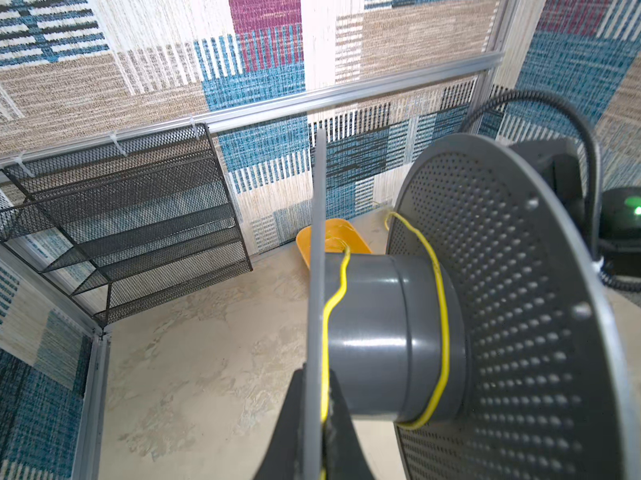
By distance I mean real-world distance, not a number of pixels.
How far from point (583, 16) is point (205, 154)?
2.785 feet

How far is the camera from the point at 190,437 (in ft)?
1.617

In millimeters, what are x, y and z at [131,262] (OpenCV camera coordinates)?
(-450, 49, 635)

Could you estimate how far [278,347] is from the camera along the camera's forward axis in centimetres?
59.8

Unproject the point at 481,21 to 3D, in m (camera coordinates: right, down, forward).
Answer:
(0.418, -0.531, 0.687)

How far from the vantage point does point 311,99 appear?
0.566 meters

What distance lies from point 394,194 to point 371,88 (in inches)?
15.63

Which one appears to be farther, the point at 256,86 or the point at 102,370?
the point at 102,370

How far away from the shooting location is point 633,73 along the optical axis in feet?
1.767

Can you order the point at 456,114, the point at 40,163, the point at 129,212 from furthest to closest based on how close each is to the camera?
the point at 456,114
the point at 129,212
the point at 40,163

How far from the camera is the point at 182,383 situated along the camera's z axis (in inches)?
21.98

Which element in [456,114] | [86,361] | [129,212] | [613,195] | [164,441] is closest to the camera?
[613,195]

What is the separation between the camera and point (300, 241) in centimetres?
74.1

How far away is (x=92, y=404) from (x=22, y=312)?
0.723ft

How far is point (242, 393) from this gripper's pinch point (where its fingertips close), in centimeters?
52.5

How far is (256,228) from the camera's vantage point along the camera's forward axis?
76.4 centimetres

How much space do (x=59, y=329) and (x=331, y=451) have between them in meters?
0.792

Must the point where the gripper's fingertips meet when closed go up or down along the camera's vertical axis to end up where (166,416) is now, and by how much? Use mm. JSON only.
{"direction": "down", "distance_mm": 266}

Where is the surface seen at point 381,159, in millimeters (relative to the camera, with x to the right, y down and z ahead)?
(186, -234, 827)

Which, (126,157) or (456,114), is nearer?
(126,157)

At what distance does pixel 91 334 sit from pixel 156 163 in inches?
18.77

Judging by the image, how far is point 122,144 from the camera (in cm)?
46.8

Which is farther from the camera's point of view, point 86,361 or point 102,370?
point 86,361

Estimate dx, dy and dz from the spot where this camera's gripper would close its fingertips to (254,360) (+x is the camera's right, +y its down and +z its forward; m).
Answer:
(-0.140, 0.192, 0.487)

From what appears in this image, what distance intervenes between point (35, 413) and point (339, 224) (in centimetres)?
71.4

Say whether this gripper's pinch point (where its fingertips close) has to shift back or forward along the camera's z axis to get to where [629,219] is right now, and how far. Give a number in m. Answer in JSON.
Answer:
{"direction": "forward", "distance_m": 0.155}

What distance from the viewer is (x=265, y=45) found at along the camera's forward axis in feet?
1.674
